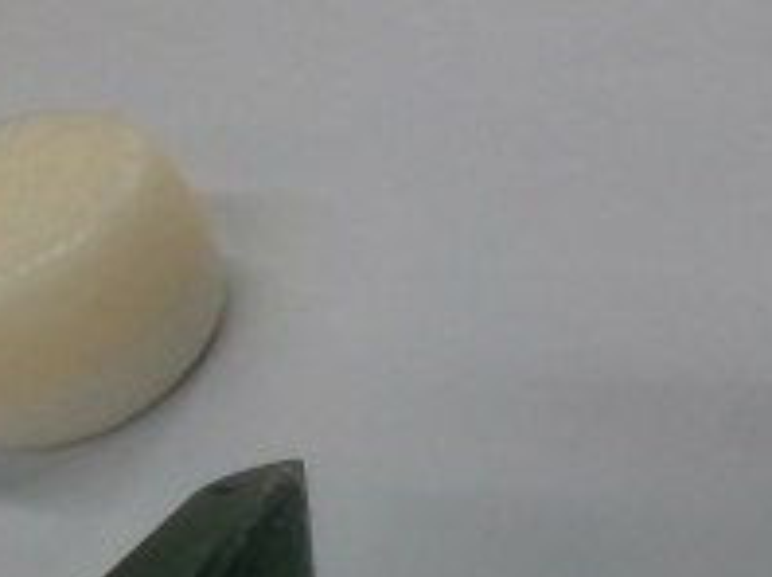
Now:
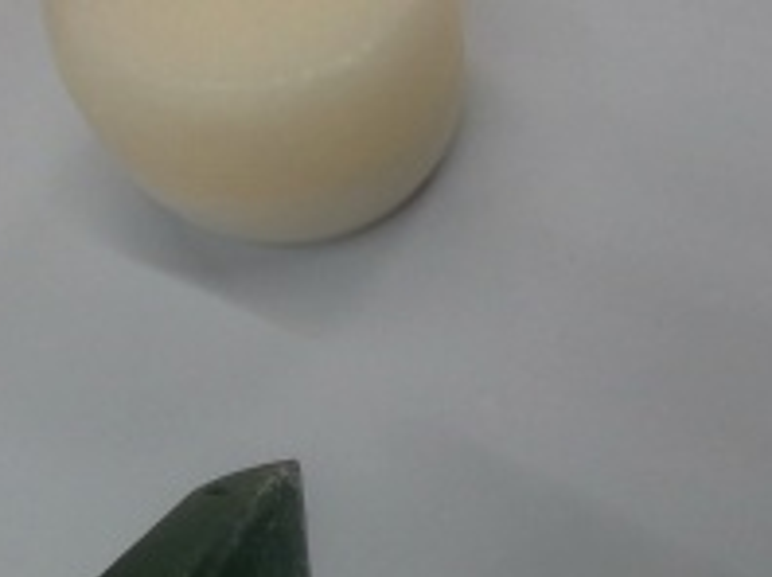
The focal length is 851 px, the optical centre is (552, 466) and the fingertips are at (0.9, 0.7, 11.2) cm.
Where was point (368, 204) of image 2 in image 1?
[143, 381]
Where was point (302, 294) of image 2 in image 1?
[89, 481]
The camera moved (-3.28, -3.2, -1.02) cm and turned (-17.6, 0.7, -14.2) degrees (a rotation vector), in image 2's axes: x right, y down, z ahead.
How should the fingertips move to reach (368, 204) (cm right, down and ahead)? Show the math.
Match in image 1: (143, 381)
Lens distortion: small
With the camera's turn undone = (143, 381) rotated by (17.6, -0.7, 14.2) degrees = (159, -15)
Disparity in y = -15 − 204 = -219 px
Pixels from centre = -15 − 466 = -481 px
Depth = (focal length × move down − pixels from centre × move ahead) / disparity = (851 × (-3.2) − (-481) × (-1.02)) / (-219) = (-2723.2 − 490.62) / (-219) = -3213.82 / (-219) = 14.7 cm
Right of the camera = (x − centre x) × depth / focal length = (368 − 552) × 14.7 / 851 = -3.2 cm
Down from the camera = (y − centre y) × depth / focal length = (204 − 466) × 14.7 / 851 = -4.5 cm
From the fingertips = (right, down, depth) − fingertips = (-3.2, -4.5, 14.7) − (0.9, 0.7, 11.2) = (-4.1, -5.2, 3.5) cm
Between the fingers? no
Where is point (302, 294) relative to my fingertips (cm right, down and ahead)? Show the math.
Match in image 1: (89, 481)
Lens distortion: small
With the camera's turn undone = (89, 481) rotated by (17.6, -0.7, 14.2) degrees = (90, 87)
Disparity in x = 90 − 302 = -212 px
Pixels from centre = 90 − 552 = -462 px
Depth = (focal length × move right − pixels from centre × move ahead) / disparity = (851 × (-3.28) − (-462) × (-1.02)) / (-212) = (-2791.28 − 471.24) / (-212) = -3262.52 / (-212) = 15.4 cm
Right of the camera = (x − centre x) × depth / focal length = (302 − 552) × 15.4 / 851 = -4.5 cm
Down from the camera = (y − centre y) × depth / focal length = (294 − 466) × 15.4 / 851 = -3.1 cm
From the fingertips = (right, down, depth) − fingertips = (-4.5, -3.1, 15.4) − (0.9, 0.7, 11.2) = (-5.4, -3.8, 4.2) cm
Between the fingers? no
